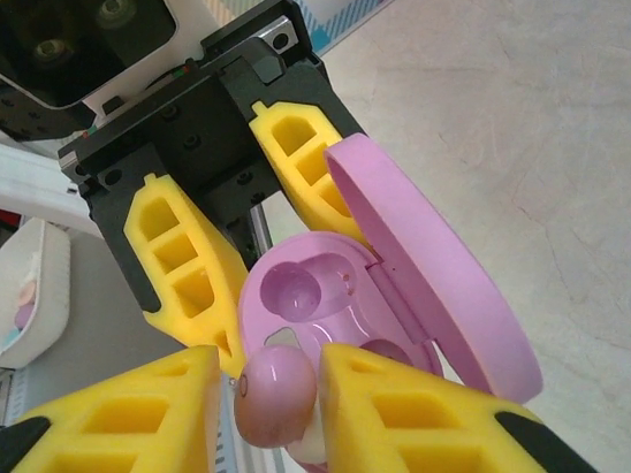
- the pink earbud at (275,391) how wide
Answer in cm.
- about 1.6cm
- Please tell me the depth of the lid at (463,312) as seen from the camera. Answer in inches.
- about 2.7in
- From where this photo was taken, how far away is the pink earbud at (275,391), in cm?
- about 8.2cm
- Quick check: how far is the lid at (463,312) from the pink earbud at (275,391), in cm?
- about 3.6cm
